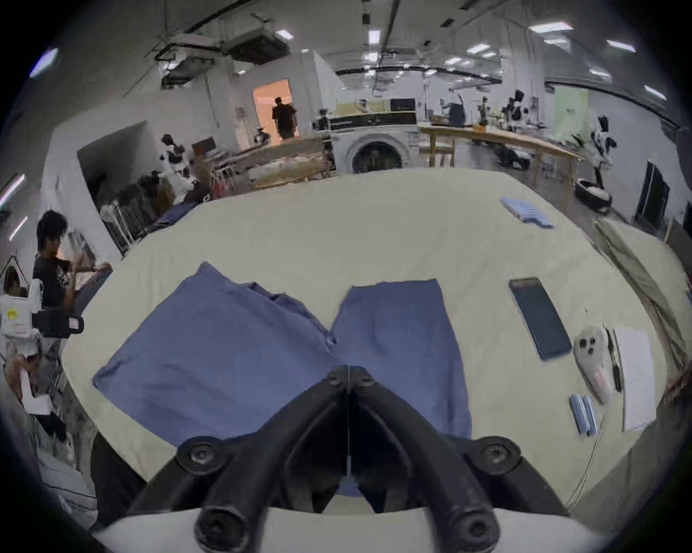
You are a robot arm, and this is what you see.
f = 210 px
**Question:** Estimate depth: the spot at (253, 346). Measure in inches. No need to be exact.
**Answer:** 12 inches

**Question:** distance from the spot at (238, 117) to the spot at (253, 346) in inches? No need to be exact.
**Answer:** 270 inches

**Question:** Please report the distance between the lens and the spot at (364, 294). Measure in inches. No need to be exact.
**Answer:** 14 inches

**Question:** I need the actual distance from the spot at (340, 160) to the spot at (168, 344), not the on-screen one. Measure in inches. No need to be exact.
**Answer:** 57 inches

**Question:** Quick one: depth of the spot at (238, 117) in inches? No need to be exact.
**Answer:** 173 inches

